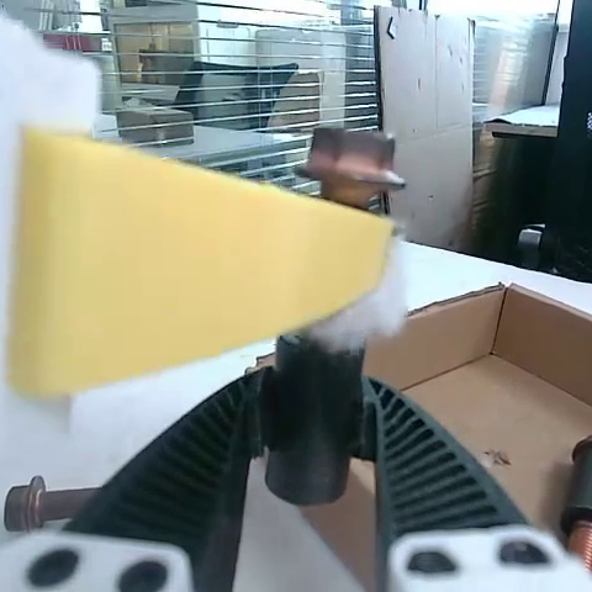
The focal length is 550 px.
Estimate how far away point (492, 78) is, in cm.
141.5
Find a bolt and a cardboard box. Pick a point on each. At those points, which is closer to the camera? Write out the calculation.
Bolt: pixel (32, 506), depth ≈ 19.1 cm
Cardboard box: pixel (523, 375), depth ≈ 28.8 cm
Depths: 19.1 < 28.8
Closer: bolt
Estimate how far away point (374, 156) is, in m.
0.11
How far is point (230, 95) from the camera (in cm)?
103.3
